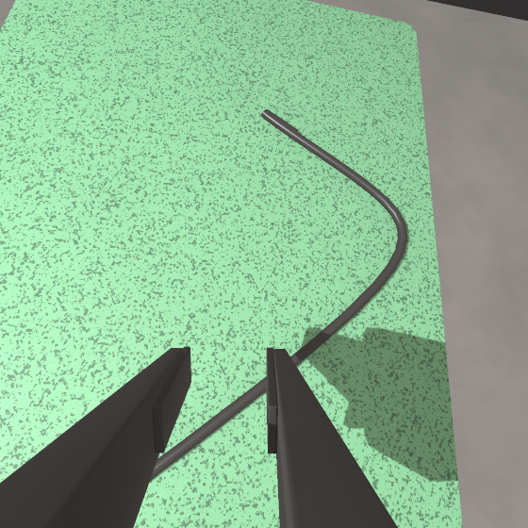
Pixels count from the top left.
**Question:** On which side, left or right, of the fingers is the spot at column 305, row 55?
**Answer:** Right.

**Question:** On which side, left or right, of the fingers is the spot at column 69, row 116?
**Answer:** Left.

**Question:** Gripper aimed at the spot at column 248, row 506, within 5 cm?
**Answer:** No.

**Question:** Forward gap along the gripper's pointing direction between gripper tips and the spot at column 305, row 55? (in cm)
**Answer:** 18.3 cm.

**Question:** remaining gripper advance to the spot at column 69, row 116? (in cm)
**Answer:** 12.5 cm.

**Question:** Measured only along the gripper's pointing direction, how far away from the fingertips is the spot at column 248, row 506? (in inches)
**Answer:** 1.3 in.

